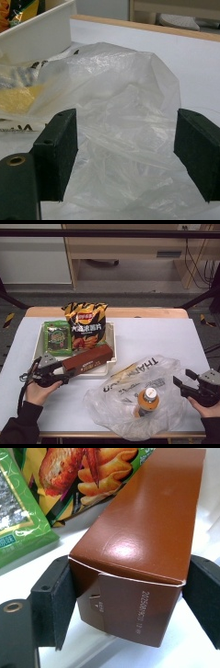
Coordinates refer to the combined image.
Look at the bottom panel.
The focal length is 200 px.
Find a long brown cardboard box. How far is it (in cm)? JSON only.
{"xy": [138, 553], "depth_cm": 8.2}
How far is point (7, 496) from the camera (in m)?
0.16
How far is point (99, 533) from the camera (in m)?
0.09
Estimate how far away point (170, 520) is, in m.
0.10
